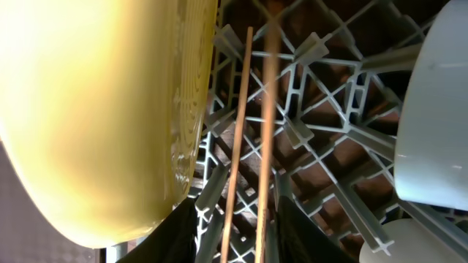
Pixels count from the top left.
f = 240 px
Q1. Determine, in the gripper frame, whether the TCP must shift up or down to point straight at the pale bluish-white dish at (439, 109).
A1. Move the gripper up.

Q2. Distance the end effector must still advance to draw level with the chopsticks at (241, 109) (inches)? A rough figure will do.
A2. Around 5 in forward.

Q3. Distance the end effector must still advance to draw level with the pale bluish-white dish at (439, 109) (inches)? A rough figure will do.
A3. Around 1 in forward.

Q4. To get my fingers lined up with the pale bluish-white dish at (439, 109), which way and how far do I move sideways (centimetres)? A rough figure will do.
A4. I'd say 9 cm to the right.

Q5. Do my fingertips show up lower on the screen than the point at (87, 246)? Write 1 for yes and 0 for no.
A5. 0.

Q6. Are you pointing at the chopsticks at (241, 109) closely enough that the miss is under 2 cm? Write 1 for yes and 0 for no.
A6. 1

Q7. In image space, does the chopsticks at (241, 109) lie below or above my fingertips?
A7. In the shot, the chopsticks at (241, 109) is above the fingertips.

